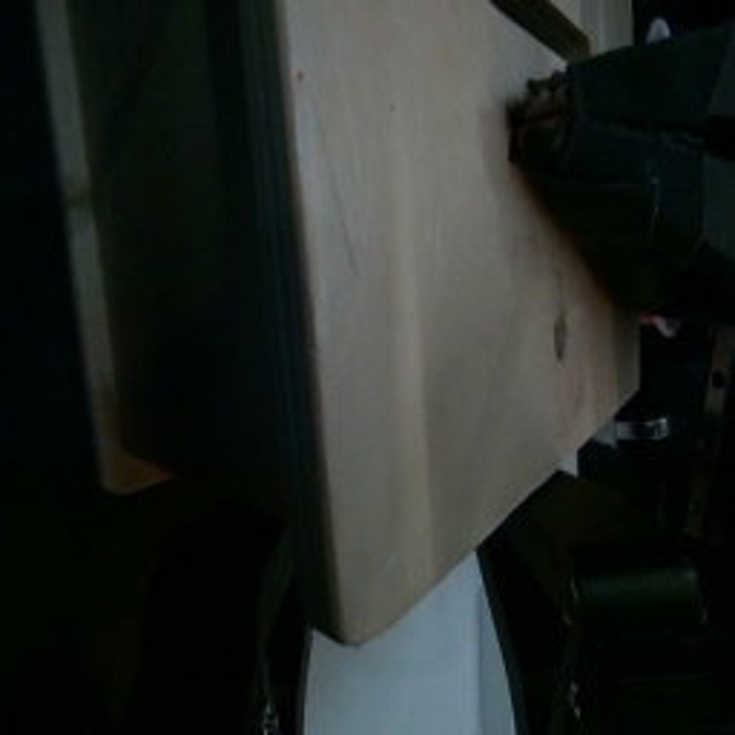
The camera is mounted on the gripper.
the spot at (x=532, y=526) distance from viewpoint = 0.085 m
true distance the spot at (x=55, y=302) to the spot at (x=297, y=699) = 0.094 m
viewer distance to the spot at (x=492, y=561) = 0.115 m
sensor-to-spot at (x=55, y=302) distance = 0.114 m
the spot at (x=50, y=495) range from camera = 0.113 m
